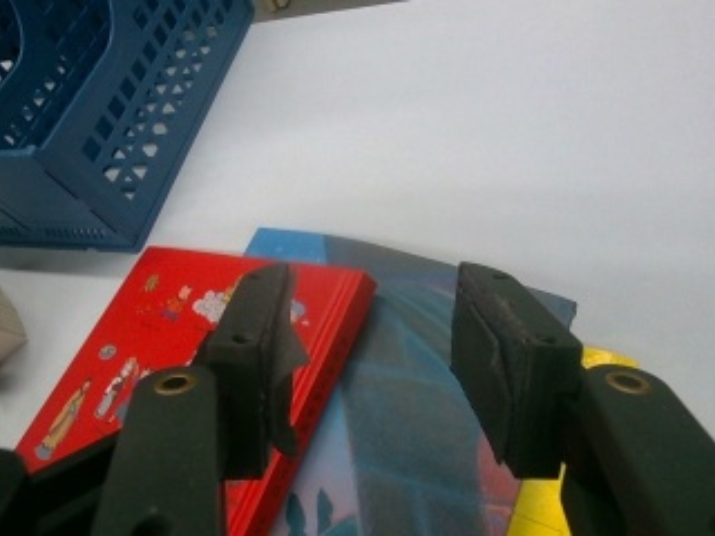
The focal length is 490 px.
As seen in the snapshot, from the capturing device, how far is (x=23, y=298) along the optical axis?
326mm

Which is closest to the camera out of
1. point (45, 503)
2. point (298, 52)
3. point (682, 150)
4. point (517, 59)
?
point (45, 503)

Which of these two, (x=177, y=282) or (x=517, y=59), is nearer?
(x=177, y=282)

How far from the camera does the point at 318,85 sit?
0.357m

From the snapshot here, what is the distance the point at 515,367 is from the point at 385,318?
0.131 meters

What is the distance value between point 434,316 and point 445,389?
0.031 metres

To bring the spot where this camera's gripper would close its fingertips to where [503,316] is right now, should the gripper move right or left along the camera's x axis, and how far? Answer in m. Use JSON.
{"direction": "right", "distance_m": 0.022}

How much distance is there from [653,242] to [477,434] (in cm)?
13.1

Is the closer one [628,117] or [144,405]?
[144,405]

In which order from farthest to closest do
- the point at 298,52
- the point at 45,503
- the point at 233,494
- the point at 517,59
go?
the point at 298,52
the point at 517,59
the point at 233,494
the point at 45,503

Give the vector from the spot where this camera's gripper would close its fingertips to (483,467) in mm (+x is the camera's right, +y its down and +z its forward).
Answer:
(42, 64, 60)

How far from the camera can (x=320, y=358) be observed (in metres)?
0.186

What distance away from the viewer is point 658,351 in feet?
0.685

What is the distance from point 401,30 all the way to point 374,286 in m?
0.248

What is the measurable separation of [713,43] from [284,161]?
0.259 m

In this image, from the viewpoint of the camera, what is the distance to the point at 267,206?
309mm

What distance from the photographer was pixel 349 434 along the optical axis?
188 millimetres

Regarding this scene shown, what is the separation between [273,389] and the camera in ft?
0.257

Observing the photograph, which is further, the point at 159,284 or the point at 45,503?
the point at 159,284

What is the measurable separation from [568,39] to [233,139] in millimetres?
234

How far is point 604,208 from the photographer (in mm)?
249

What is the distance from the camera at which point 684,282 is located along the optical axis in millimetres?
220

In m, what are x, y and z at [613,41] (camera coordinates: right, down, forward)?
(0.156, -0.139, 0.305)

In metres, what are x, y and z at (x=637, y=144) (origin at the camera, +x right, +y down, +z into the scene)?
(0.147, -0.065, 0.263)

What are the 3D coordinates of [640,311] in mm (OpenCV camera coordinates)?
(123, 19, 219)

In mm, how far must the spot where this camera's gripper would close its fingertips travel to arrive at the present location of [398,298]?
100

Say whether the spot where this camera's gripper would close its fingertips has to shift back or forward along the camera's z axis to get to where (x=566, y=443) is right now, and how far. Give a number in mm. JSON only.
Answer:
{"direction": "back", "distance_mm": 37}
